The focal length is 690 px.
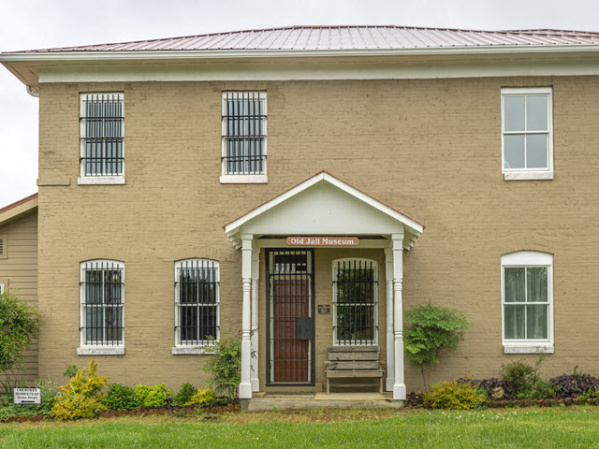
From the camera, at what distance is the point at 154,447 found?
916 centimetres

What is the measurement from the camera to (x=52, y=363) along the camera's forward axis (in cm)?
1355

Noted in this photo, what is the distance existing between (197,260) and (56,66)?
485 centimetres

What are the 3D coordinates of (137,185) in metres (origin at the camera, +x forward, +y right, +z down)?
(13.79, -3.29, -0.79)

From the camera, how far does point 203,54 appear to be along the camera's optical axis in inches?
523

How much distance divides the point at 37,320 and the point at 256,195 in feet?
16.5

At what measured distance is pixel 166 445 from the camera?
923 centimetres

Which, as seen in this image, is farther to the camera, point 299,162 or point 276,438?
point 299,162

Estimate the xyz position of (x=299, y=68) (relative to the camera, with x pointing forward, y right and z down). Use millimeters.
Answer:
(13801, 7, -3137)

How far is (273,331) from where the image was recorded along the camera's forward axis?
45.1 feet

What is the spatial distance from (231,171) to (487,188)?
16.8 feet

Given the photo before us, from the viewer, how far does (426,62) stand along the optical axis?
13664 mm

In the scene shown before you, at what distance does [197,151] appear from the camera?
13838 mm

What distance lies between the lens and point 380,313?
13659 mm

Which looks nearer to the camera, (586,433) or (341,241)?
(586,433)

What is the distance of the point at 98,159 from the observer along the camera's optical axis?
13916mm

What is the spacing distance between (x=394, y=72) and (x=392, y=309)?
4733 millimetres

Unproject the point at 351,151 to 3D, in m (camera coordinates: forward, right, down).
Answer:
(13.83, 1.04, -1.48)

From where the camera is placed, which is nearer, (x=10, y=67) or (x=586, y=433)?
(x=586, y=433)

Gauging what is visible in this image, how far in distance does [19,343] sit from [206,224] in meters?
4.24

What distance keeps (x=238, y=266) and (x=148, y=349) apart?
2427 millimetres
